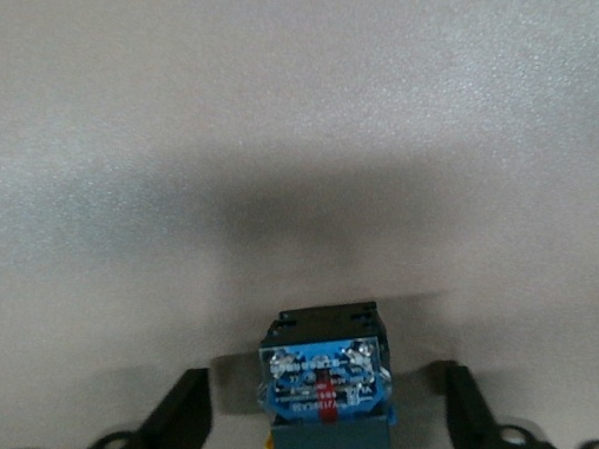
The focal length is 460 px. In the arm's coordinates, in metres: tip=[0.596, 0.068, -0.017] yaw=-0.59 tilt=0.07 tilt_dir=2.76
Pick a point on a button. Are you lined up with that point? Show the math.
Button: pixel (326, 394)
Where the gripper would land: (327, 380)
Offset right in the image ≈ 0.005 m
Offset up in the image ≈ 0.014 m, ignoring height (the point only appears below the landing spot because of the viewpoint)
Image right, in the arm's axes = (cos(yaw), sin(yaw)) = (cos(-0.59), sin(-0.59)) = (0.831, -0.556)
Image up, in the arm's axes = (-sin(yaw), cos(yaw)) = (0.556, 0.831)
Move = offset right * image right + offset up * image up = 0.005 * (0.831, -0.556) + 0.014 * (0.556, 0.831) = (0.012, 0.009) m
Target = tip + move = (0.596, 0.068) + (0.012, 0.009) = (0.608, 0.077) m
Length of the move = sqrt(0.012^2 + 0.009^2) = 0.015 m
Lined up (within 0.02 m)? 0.015 < 0.02, so yes
